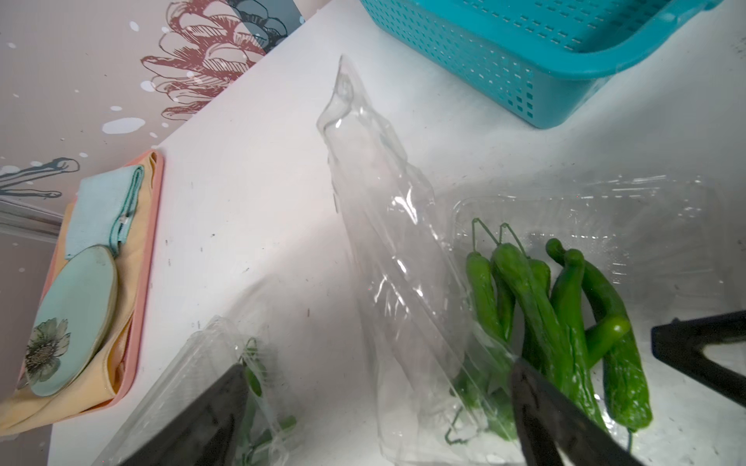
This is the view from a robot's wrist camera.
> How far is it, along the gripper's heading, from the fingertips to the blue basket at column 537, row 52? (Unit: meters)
About 0.111m along the axis.
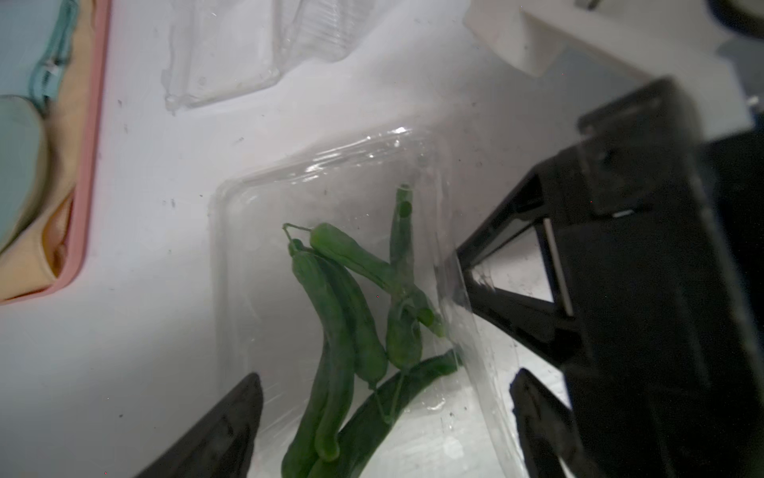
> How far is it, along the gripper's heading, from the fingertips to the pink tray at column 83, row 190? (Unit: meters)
About 0.207m along the axis.
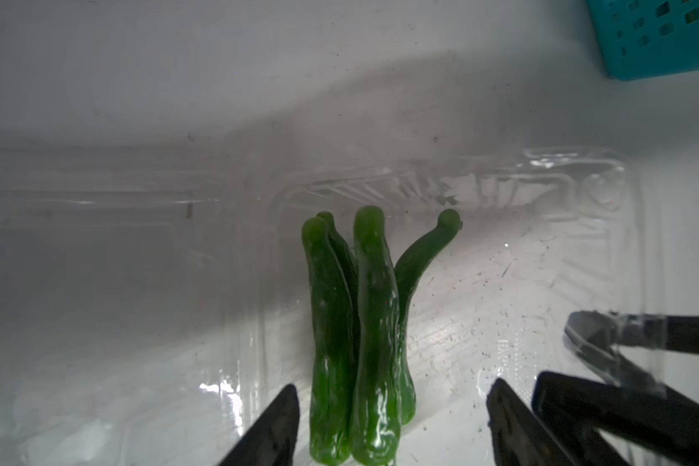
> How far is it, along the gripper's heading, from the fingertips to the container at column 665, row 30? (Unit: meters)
About 0.144m along the axis.
